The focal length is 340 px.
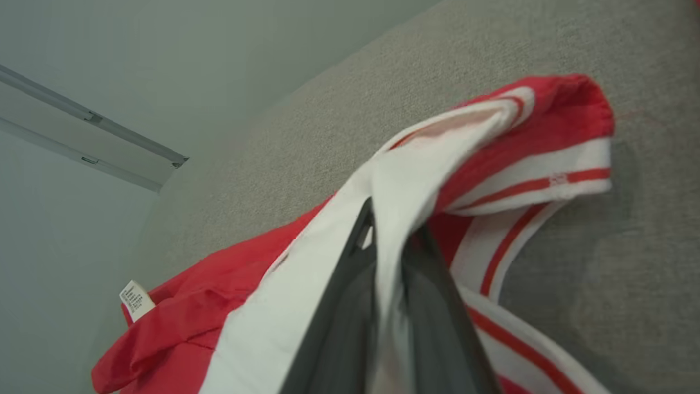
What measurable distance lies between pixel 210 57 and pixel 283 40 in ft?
0.492

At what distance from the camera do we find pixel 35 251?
74.6 centimetres

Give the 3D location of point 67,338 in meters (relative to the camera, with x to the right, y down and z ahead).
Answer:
(-0.585, 0.293, 0.751)

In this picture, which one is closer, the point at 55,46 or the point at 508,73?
the point at 508,73

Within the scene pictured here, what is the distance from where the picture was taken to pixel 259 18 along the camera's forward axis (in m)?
0.587

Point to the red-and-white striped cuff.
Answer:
(538, 177)

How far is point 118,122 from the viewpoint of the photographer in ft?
2.606

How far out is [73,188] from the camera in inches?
32.20

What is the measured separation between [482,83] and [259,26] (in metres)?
0.542

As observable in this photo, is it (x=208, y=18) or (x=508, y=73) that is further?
(x=208, y=18)

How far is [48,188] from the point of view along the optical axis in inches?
30.89

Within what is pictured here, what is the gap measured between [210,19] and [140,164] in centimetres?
47.4

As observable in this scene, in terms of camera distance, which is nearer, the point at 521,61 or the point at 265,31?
the point at 521,61

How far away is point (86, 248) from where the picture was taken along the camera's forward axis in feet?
2.656

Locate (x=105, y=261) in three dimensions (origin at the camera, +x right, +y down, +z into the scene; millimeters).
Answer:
(-560, 147, 829)

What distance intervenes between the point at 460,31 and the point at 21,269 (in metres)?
0.933

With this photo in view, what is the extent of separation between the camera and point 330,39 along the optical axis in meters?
0.616

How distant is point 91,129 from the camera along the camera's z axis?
0.791 m
